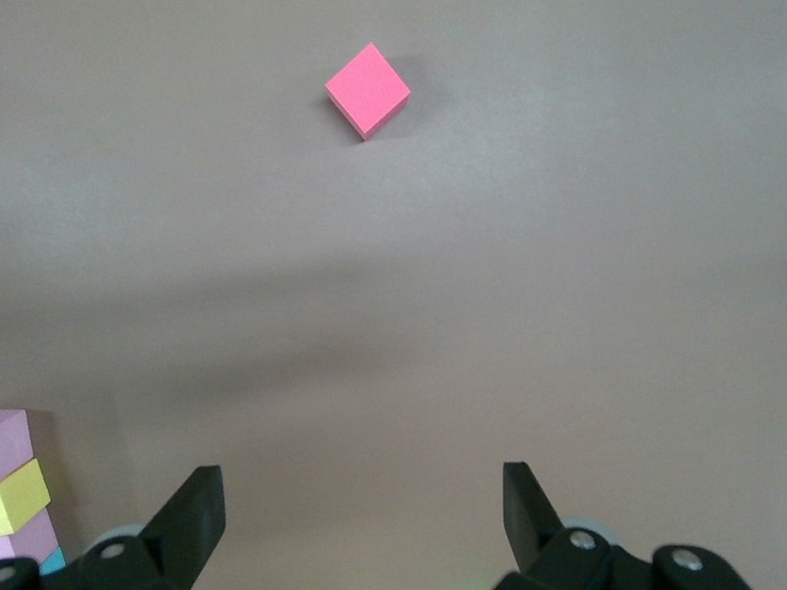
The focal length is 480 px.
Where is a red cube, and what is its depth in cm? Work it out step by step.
Pixel: (368, 91)
Endpoints: (341, 114), (394, 70)
Apparent span = sqrt((394 - 341)^2 + (114 - 70)^2) = 69 px
Real span: about 6.5 cm
Depth = focal length * real span / apparent span = 480 * 6.5 / 69 = 45.2 cm
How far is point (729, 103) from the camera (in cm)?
52.1
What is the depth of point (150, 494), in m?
0.590
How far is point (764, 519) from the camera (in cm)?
62.4
